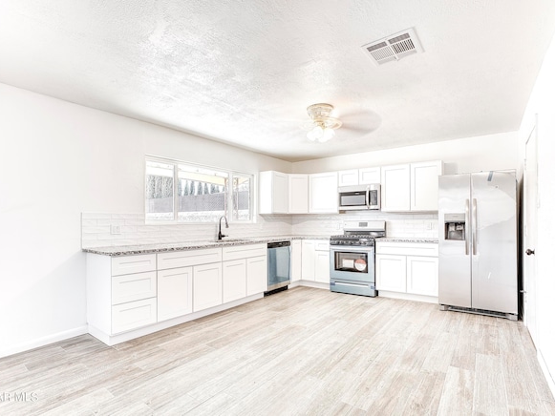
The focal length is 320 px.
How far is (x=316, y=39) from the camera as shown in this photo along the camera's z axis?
2157 millimetres

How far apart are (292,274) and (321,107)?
10.3ft

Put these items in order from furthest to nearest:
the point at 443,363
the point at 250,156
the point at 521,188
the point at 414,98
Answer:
1. the point at 250,156
2. the point at 521,188
3. the point at 414,98
4. the point at 443,363

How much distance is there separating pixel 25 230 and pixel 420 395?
3.61 meters

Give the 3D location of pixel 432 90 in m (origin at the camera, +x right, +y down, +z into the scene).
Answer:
(1.48, -1.13, 3.02)

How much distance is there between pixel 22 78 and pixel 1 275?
175 cm

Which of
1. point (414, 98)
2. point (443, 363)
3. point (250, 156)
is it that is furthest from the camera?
point (250, 156)

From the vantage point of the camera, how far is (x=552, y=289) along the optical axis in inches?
84.5

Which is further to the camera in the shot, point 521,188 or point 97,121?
point 521,188

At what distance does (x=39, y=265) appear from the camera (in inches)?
120

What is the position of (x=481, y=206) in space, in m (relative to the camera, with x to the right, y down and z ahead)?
(2.57, -0.02, 3.98)

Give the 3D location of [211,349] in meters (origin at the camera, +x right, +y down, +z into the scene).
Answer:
(-0.61, 1.32, 2.93)

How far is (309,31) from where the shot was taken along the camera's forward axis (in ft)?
6.79

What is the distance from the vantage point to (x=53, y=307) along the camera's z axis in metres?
3.12

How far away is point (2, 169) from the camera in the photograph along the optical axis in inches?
112

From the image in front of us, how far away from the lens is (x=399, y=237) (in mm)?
5264

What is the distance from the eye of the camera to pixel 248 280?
4.53 m

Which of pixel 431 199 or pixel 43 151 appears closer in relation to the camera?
pixel 43 151

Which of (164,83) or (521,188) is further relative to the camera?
(521,188)

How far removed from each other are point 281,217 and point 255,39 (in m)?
4.40

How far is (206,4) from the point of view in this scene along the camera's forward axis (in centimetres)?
178

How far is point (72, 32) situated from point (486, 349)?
4.19 m

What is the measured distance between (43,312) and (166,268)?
3.88ft
